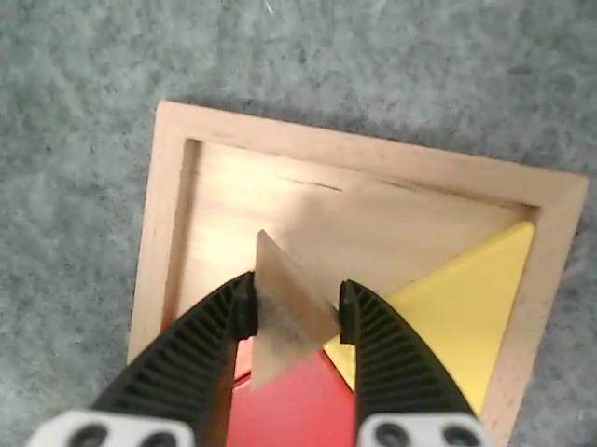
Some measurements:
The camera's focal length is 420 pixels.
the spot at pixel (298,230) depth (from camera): 152 mm.
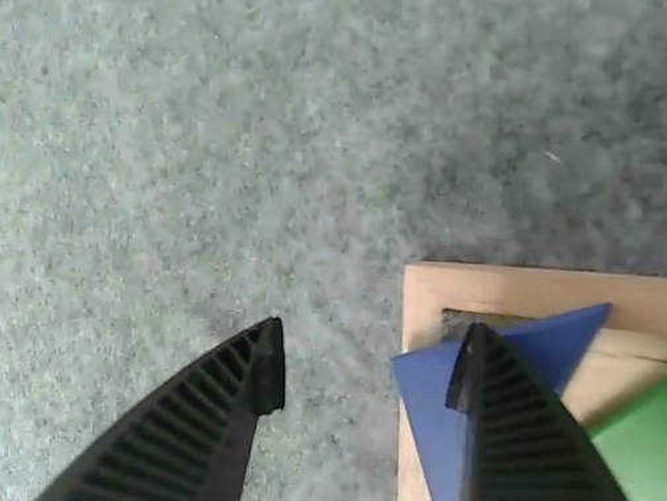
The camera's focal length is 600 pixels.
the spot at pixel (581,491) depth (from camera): 86 mm.
